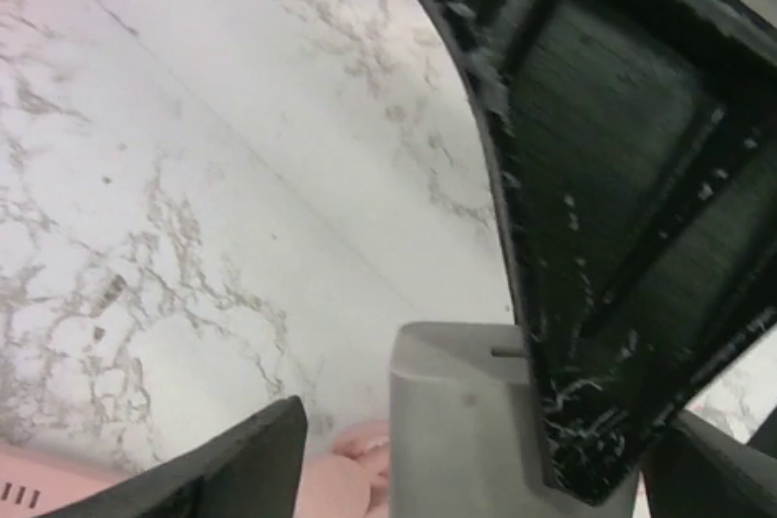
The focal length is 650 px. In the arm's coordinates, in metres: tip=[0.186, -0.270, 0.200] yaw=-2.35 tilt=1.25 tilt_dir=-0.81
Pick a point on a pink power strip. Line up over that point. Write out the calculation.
Pink power strip: at (0, 486)
Where the gripper would land: (471, 413)
Gap right in the picture ≈ -0.196 m
Gap up in the picture ≈ 0.003 m
Picture right, in the arm's axes = (cos(yaw), sin(yaw)) = (cos(-2.35), sin(-2.35)) = (-0.703, -0.711)
Picture up, in the arm's axes = (-sin(yaw), cos(yaw)) = (0.711, -0.703)
Move = gap right × picture right + gap up × picture up = -0.196 × (-0.703, -0.711) + 0.003 × (0.711, -0.703) = (0.140, 0.137) m
Goal = tip + move = (0.186, -0.270) + (0.140, 0.137) = (0.326, -0.133) m
Length of the move = √(0.140² + 0.137²) = 0.196 m
Lined up before the move (within 0.02 m)? 0.196 ≥ 0.02, so no
